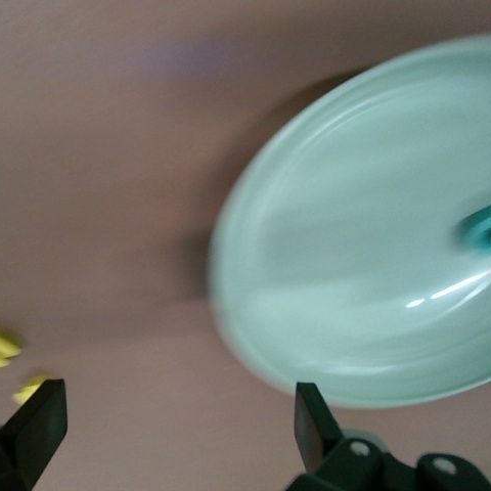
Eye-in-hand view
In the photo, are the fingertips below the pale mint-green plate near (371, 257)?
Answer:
Yes.
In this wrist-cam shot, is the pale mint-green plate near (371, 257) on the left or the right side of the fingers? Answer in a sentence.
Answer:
Pretty sure it's right.
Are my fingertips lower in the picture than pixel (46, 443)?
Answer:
No.
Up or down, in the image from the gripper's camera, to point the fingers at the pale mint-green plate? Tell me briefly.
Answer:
Up, toward the pale mint-green plate.
